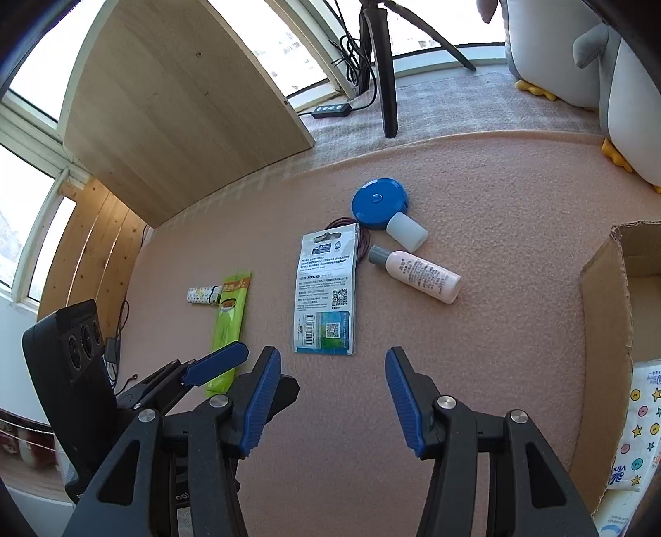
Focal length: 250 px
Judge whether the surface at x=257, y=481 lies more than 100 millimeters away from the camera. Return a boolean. True
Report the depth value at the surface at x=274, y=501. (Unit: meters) It's about 0.172 meters away.
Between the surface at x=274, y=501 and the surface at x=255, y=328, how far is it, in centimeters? The distance is about 17.8 centimeters.
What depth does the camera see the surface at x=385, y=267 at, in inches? Roughly 7.5 inches.
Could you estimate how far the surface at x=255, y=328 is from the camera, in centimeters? That's 24.9 centimeters.
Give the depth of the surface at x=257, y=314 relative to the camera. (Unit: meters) I'd say 0.254 meters.
